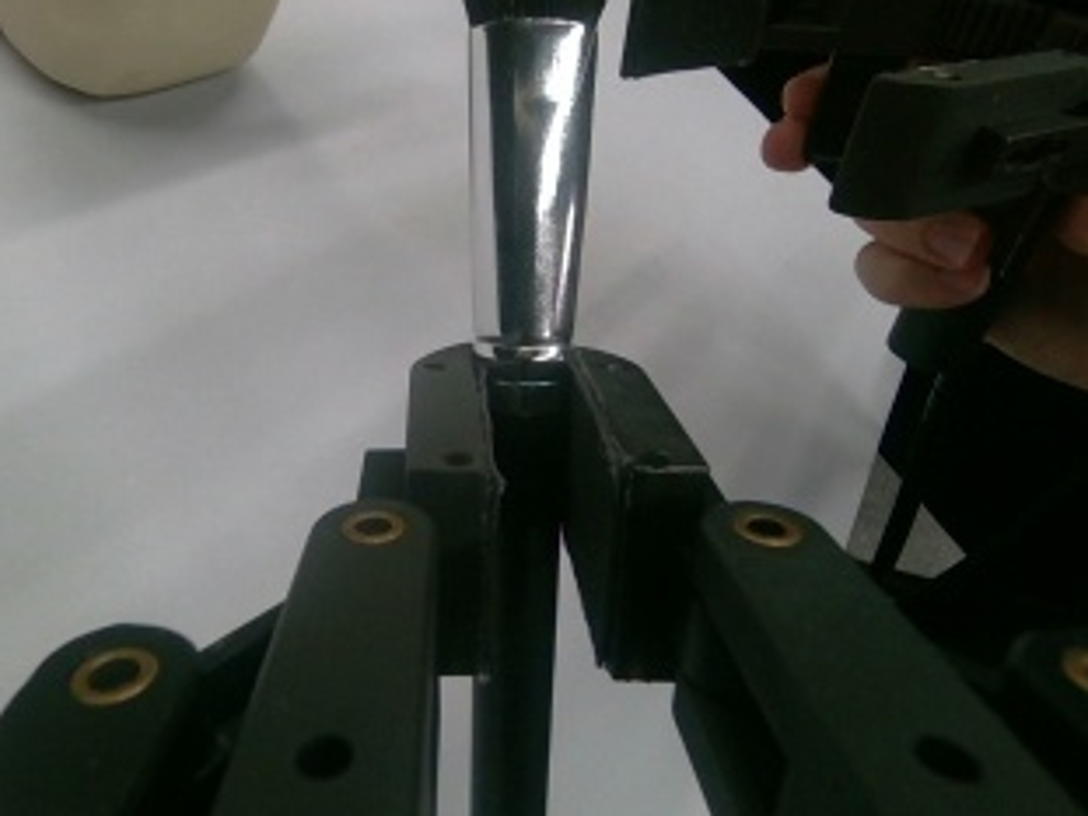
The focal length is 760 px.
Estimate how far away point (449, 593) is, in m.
0.079
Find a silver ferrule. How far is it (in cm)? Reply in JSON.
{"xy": [530, 50], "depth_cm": 7.8}
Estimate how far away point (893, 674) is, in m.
0.052
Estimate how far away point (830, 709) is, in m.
0.049
